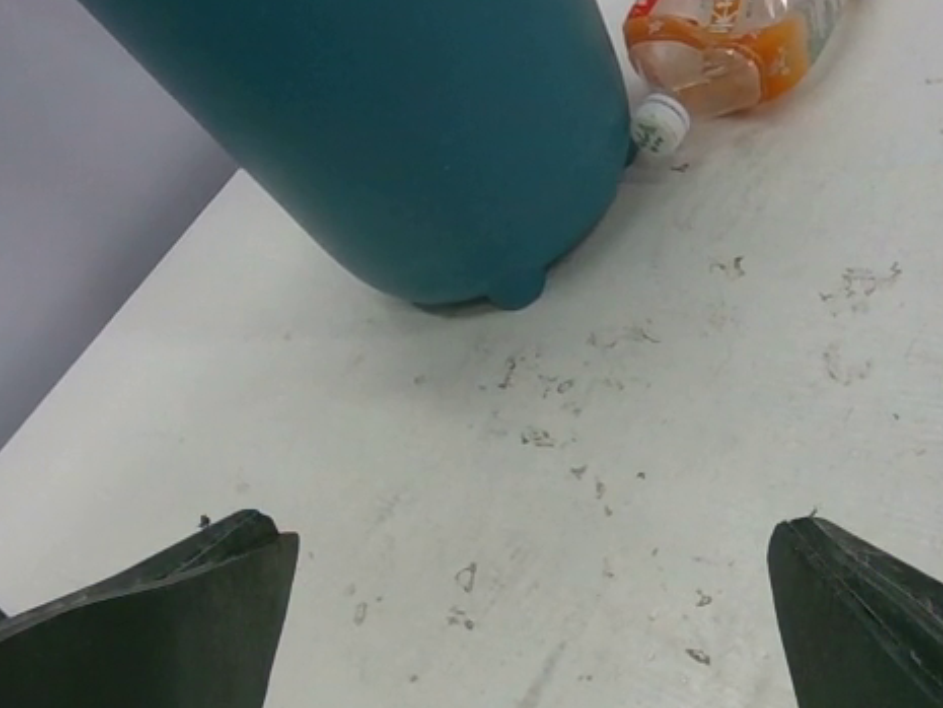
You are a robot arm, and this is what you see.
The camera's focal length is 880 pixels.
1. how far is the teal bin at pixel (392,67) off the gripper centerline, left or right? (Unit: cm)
6.3 cm left.
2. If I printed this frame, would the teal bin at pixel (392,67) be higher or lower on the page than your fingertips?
Higher.
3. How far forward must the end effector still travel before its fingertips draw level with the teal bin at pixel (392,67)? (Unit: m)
0.279 m.
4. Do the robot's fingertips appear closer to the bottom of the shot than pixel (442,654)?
No.
